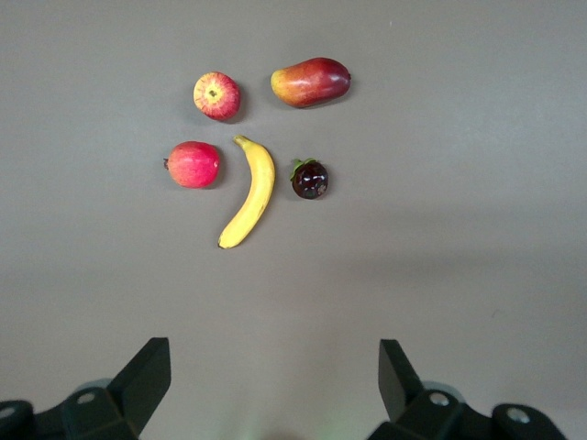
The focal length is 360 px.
In a y-up frame laid over the photo, is the y component of the offset vector from the red apple toward the yellow banana positive or negative?
Negative.
In pixel coordinates where y counts downward from the top row, which of the oblong red-yellow mango or the yellow banana has the larger y value?
The yellow banana.
Which edge of the photo, right or left, is the plain red round fruit at pixel x=193, y=164 nearer to?
Left.
If a caption for this image read 'the red apple is on the left, the dark glossy cherry-like fruit at pixel x=311, y=180 is on the right', would the caption contain an error?
No.
To get the plain red round fruit at pixel x=193, y=164 sliding away from the oblong red-yellow mango, which side of it do I hit, left or right, camera view?
Right.
Would the dark glossy cherry-like fruit at pixel x=311, y=180 have to shift left in the image to move horizontally toward the red apple?
Yes.
